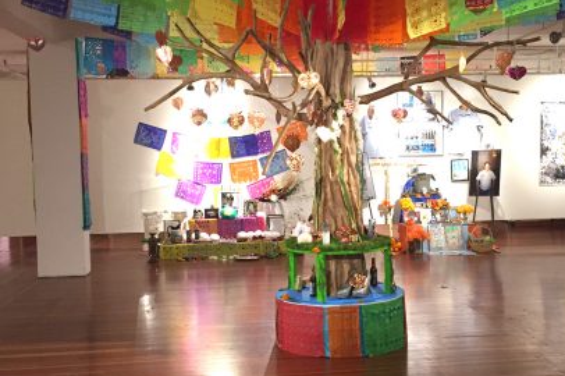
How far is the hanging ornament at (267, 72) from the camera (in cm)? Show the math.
Endpoints: (266, 60), (266, 85)
True size ≈ 20.2 cm
Apparent size = 85 − 60 = 25 px
Focal length ≈ 730 px
Distance = focal length × true size ÷ apparent size = 730 × 20.2 ÷ 25 = 589.8 cm
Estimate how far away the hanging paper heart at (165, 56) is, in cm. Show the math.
Endpoints: (164, 44), (164, 67)
True size ≈ 20.5 cm
Apparent size = 67 − 44 = 23 px
Distance = focal length × true size ÷ apparent size = 730 × 20.5 ÷ 23 = 650.7 cm
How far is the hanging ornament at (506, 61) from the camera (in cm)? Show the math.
Endpoints: (505, 49), (505, 74)
True size ≈ 23.0 cm
Apparent size = 74 − 49 = 25 px
Distance = focal length × true size ÷ apparent size = 730 × 23.0 ÷ 25 = 671.6 cm
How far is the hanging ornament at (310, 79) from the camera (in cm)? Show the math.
Endpoints: (297, 80), (320, 80)
True size ≈ 16.8 cm
Apparent size = 320 − 297 = 23 px
Distance = focal length × true size ÷ apparent size = 730 × 16.8 ÷ 23 = 533.2 cm
